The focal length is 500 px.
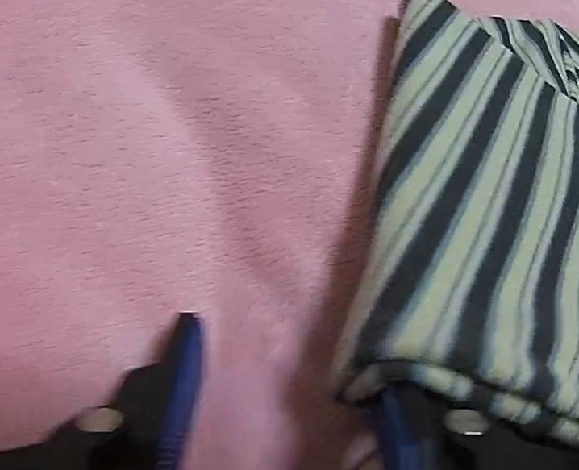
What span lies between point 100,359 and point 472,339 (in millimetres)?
93

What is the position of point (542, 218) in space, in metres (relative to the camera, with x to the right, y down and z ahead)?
(0.086, -0.005, 0.154)

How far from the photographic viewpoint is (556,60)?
0.674 ft

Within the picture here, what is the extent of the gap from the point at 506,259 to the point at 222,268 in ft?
0.274

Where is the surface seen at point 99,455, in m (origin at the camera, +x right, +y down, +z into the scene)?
(-0.031, 0.037, 0.073)

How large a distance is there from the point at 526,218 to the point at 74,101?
0.155 metres

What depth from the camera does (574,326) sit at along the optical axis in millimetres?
134

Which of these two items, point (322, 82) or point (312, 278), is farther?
point (322, 82)

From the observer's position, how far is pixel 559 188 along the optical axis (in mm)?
163

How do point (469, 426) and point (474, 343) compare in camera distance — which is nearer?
point (469, 426)

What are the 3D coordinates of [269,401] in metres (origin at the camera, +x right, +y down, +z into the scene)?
(-0.005, 0.042, 0.119)

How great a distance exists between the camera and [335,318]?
0.134 m

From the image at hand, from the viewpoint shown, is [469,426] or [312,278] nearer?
[469,426]

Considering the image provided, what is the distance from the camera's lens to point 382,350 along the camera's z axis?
0.112 m

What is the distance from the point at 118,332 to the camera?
0.119m

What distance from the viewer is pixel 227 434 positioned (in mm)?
112

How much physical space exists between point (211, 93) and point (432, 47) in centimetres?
9.0

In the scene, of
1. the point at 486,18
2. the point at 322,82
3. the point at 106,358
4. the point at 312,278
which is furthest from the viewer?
the point at 486,18

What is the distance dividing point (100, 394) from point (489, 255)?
11.3cm

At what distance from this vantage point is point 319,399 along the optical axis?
0.400ft

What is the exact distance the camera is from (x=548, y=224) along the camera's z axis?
0.153m

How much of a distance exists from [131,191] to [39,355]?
54mm

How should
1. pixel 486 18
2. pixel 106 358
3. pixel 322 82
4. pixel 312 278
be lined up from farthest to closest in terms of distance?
pixel 486 18 > pixel 322 82 > pixel 312 278 > pixel 106 358
